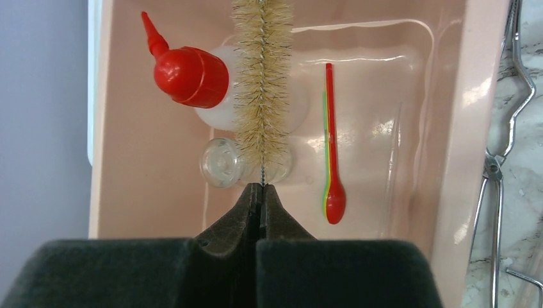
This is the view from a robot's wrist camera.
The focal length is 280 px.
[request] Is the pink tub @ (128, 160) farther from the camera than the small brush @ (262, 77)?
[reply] Yes
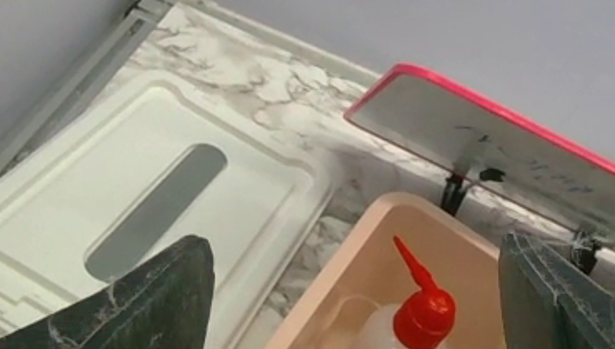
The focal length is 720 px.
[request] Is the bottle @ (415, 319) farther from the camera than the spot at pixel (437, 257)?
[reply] No
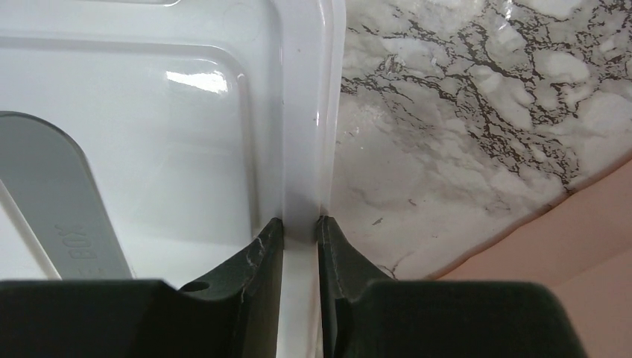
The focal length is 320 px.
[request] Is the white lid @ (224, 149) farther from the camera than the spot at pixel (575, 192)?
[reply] No
